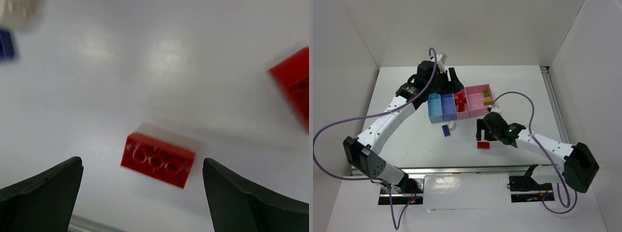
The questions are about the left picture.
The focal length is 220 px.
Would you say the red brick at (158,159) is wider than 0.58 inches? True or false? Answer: true
